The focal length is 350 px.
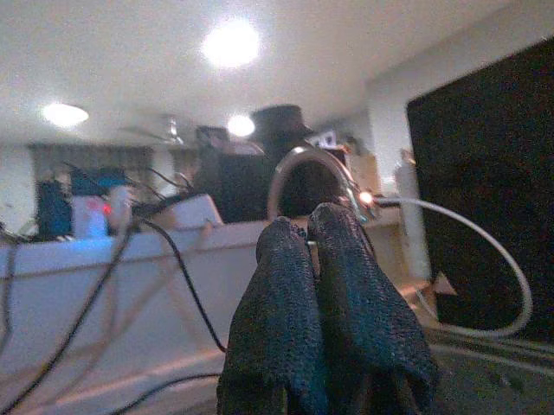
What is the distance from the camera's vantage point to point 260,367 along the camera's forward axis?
55 mm

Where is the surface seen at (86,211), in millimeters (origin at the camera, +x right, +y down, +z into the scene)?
(-276, 1, 502)

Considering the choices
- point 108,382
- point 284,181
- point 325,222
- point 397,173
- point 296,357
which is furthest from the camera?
point 397,173

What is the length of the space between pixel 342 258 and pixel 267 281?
0.055 feet

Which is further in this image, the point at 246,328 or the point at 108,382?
the point at 108,382

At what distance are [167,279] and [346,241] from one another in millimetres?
476

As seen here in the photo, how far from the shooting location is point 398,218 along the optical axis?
0.796m

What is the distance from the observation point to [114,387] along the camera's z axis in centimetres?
46.0

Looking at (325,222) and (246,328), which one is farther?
(325,222)

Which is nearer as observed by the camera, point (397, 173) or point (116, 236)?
point (116, 236)

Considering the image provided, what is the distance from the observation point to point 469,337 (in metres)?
0.609

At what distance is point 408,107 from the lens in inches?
27.88

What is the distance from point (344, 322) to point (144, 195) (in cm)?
52.1

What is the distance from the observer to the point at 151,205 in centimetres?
51.8

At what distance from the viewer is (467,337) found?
24.00 inches

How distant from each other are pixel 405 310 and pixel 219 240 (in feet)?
1.658

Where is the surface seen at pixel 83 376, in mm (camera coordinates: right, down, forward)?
(-249, 211, 446)

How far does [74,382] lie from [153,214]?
233mm

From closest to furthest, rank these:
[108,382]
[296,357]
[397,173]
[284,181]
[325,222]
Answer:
1. [296,357]
2. [325,222]
3. [108,382]
4. [284,181]
5. [397,173]

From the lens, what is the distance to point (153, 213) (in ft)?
1.670

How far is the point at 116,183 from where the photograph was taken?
50.9 centimetres

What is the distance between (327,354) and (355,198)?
0.360 metres

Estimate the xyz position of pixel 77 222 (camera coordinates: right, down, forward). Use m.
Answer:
(-0.285, 0.016, 0.494)
